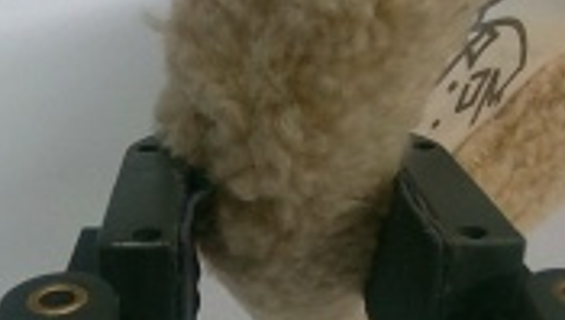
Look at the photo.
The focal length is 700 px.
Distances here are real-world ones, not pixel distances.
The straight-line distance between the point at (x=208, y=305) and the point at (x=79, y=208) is 1.5 inches.
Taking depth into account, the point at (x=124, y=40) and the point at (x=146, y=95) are 0.7 inches apart.
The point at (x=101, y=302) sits 2.9 inches from the camera.
